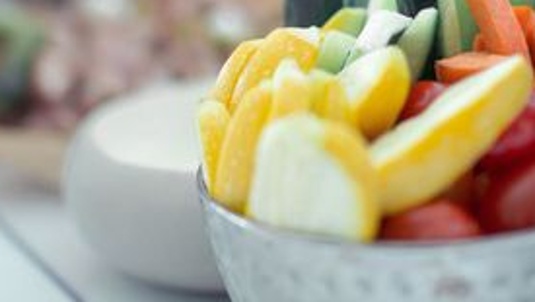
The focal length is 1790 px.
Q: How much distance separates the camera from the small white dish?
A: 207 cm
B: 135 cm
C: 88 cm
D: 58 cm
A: D
